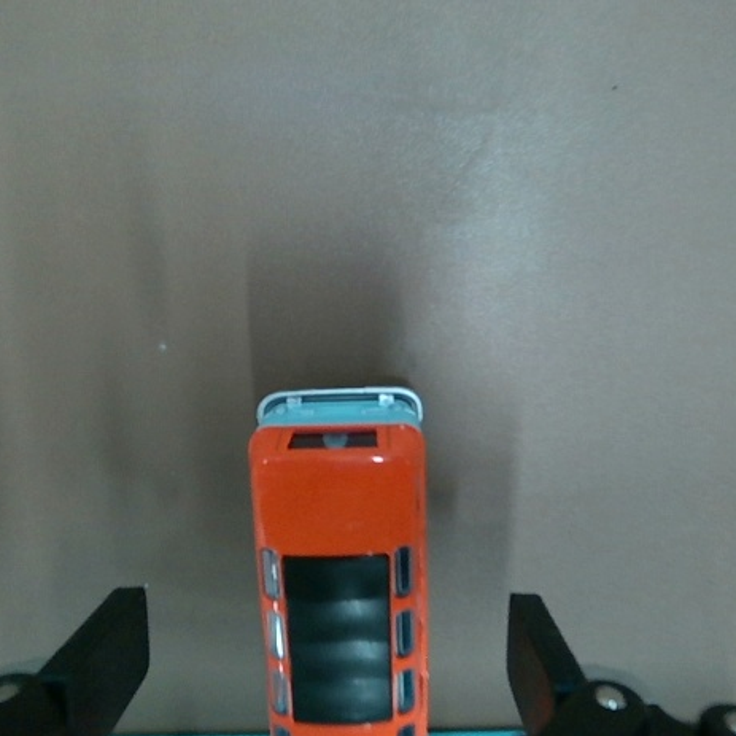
the bus at (336, 574) distance from fingertips: 13mm.
